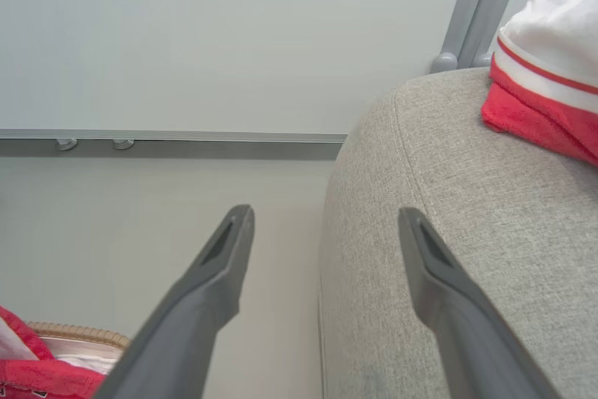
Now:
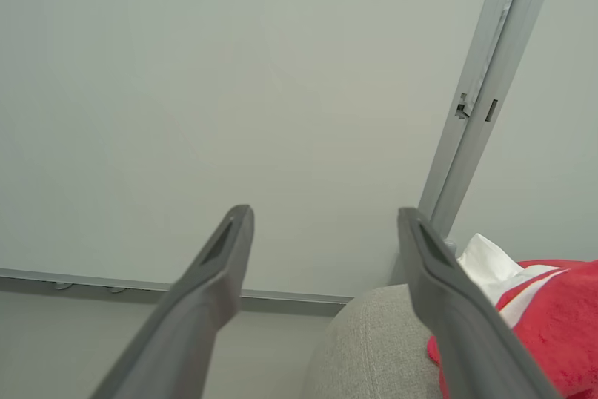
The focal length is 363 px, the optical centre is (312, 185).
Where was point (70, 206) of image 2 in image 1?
[42, 45]
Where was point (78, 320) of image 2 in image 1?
[87, 177]
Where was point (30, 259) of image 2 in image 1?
[20, 116]
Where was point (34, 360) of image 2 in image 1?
[49, 215]
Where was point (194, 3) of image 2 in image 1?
out of view
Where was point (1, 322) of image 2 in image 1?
[9, 184]
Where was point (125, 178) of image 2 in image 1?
[95, 0]
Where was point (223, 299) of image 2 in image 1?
on the gripper
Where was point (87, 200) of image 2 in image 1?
[59, 35]
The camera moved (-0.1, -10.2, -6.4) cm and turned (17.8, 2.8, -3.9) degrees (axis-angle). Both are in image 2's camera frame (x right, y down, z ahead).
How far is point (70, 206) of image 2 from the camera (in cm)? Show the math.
Same point in image 1: (42, 45)
Lens distortion: too large to triangulate
Estimated depth: about 59.9 cm
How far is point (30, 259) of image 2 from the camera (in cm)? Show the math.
Same point in image 1: (20, 116)
Lens distortion: too large to triangulate
Estimated depth: about 64.5 cm
